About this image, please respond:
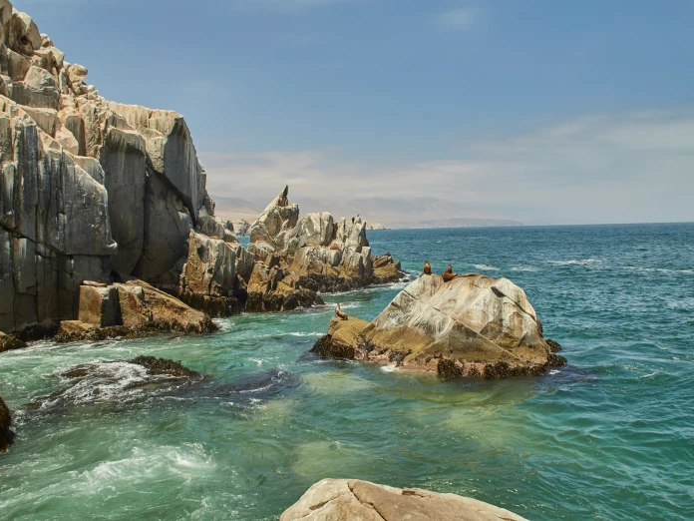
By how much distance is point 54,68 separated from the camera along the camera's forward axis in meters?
32.4

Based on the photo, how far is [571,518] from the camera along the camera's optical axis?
10.5 metres

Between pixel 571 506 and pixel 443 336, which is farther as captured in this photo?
pixel 443 336

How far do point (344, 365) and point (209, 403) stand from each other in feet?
20.9

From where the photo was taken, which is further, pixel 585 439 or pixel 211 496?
pixel 585 439

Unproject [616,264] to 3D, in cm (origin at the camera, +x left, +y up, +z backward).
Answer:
(-3201, -53, -6564)

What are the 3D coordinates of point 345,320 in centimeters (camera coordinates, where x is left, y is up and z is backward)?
(8, -278, -2521)

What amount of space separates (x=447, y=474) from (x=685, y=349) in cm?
1674

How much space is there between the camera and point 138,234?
32126 millimetres

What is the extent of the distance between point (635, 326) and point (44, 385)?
89.9 feet

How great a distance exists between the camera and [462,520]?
636cm

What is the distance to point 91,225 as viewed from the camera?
26.6 metres

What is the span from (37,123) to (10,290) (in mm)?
8758

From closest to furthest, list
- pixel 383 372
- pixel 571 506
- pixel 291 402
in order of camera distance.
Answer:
pixel 571 506 → pixel 291 402 → pixel 383 372

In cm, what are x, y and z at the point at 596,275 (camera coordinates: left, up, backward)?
(-2460, -152, -5443)

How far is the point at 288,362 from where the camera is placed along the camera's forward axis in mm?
22325

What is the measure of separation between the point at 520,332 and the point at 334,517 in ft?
52.0

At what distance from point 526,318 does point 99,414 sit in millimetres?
15253

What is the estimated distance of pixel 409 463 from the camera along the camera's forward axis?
41.2 feet

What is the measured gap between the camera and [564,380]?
63.1 ft

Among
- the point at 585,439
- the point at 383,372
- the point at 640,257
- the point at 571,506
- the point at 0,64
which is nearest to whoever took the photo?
the point at 571,506

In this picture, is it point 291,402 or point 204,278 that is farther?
point 204,278

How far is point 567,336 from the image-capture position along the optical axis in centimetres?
2713
